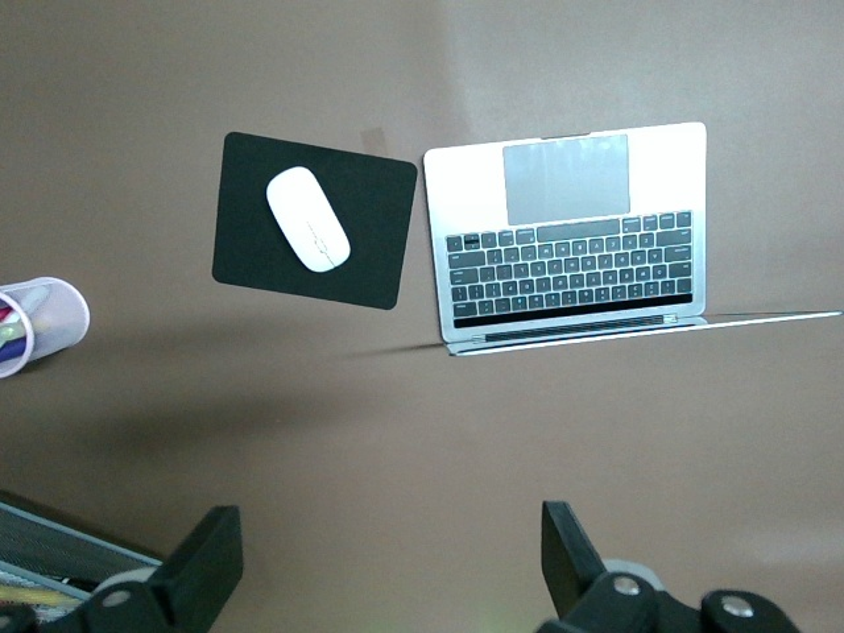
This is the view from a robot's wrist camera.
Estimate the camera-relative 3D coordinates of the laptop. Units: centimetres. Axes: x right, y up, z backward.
(15.8, 9.2, -55.9)
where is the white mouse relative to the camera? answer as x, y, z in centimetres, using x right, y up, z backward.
(-12.7, 11.5, -53.1)
